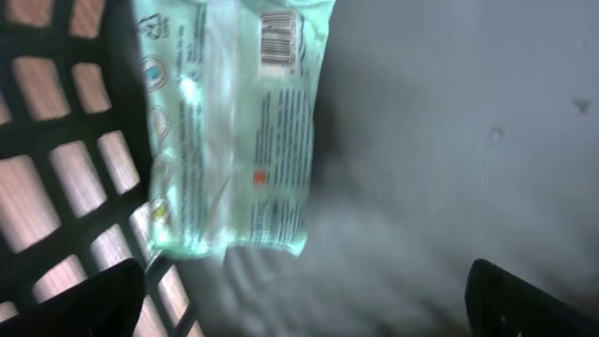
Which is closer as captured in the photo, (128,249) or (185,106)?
(185,106)

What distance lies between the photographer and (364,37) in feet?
0.500

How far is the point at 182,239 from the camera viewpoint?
0.136 metres

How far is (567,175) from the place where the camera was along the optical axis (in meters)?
0.171

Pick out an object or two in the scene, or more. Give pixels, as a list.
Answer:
- pale green packet [234,131]
- grey basket [56,187]

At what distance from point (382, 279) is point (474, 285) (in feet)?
0.357

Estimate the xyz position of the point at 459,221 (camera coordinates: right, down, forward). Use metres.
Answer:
(0.093, 0.031, 0.178)

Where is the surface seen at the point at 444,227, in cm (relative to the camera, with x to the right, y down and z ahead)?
(8.5, 3.4, 17.8)

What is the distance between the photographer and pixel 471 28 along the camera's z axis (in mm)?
150

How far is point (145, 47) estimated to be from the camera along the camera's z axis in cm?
12.5

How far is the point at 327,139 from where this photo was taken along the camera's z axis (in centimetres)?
16.2

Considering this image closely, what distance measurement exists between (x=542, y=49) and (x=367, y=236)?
0.438 ft

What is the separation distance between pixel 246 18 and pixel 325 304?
16.5 cm

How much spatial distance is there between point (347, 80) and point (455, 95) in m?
0.058

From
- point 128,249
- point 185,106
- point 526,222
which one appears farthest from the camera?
point 526,222

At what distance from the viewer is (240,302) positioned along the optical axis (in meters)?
0.188

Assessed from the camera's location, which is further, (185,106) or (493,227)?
(493,227)

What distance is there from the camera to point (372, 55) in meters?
0.155
